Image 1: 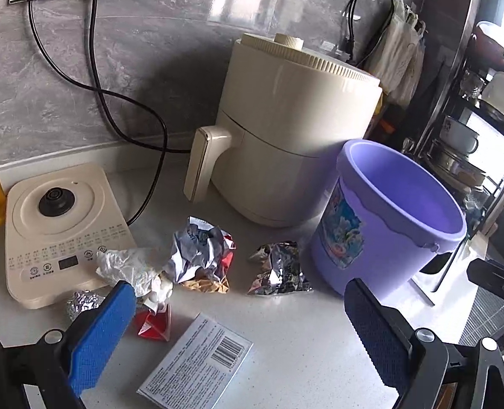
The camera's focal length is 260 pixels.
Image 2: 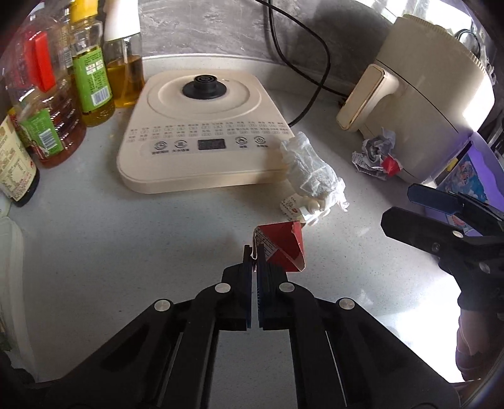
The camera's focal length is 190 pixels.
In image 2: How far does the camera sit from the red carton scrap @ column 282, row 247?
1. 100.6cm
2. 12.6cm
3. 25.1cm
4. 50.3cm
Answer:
2
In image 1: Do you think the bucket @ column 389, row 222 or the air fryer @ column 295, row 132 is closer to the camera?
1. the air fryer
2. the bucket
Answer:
2
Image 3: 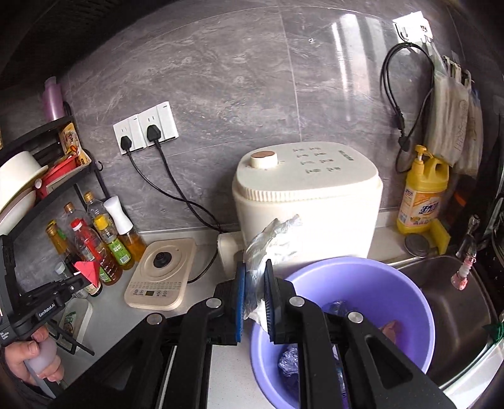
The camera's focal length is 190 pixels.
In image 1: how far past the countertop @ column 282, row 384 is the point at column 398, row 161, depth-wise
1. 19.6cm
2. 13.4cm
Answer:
2
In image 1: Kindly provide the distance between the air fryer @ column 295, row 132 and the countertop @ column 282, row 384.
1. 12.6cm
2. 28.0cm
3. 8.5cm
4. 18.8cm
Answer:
2
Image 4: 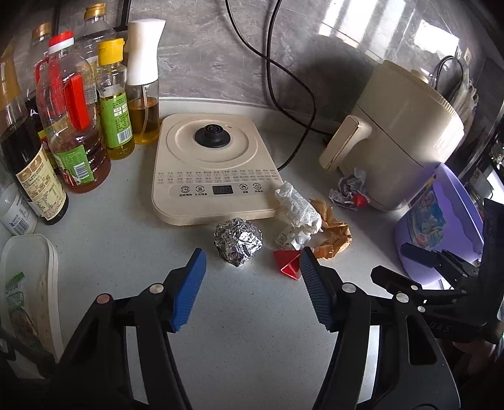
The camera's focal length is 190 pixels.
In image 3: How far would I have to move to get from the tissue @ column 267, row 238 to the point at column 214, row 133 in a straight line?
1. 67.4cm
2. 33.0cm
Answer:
2
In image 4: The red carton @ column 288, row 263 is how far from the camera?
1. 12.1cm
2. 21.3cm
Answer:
2
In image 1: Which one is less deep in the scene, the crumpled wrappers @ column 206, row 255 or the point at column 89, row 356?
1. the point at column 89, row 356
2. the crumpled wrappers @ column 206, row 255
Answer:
1
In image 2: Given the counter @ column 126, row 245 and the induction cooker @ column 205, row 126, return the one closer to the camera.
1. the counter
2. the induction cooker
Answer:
1
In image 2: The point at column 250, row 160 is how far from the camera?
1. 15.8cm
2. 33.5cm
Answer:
1
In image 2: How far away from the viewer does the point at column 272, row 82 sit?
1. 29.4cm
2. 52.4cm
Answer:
1
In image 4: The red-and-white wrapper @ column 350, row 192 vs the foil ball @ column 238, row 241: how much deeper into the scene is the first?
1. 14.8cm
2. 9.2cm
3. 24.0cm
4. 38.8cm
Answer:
2
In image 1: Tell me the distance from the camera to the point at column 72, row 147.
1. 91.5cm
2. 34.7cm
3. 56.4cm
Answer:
2
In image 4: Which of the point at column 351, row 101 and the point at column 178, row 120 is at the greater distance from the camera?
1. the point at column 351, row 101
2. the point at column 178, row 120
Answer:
1
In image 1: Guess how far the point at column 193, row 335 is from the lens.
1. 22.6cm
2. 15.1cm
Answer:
1
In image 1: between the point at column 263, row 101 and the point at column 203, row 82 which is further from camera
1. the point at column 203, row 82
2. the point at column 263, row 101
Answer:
1
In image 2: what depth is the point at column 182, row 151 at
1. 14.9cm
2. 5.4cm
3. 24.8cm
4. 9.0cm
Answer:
1
